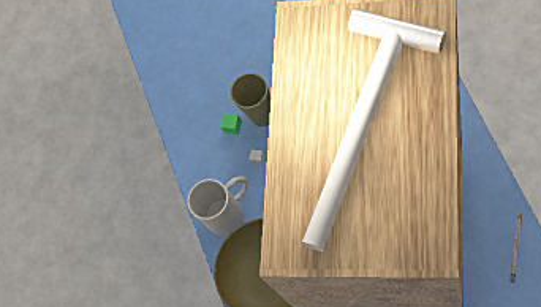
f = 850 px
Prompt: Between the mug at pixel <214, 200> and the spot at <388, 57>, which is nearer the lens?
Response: The spot at <388, 57>

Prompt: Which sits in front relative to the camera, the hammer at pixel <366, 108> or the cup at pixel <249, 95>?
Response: The hammer

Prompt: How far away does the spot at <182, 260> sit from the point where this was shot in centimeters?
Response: 247 centimetres

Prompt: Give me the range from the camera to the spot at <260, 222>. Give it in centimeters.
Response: 146 centimetres

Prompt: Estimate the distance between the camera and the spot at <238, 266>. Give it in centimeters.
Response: 147 centimetres

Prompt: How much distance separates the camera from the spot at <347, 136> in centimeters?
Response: 95 centimetres

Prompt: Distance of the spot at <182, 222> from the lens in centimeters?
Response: 251 centimetres

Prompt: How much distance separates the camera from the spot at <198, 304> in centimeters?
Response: 241 centimetres

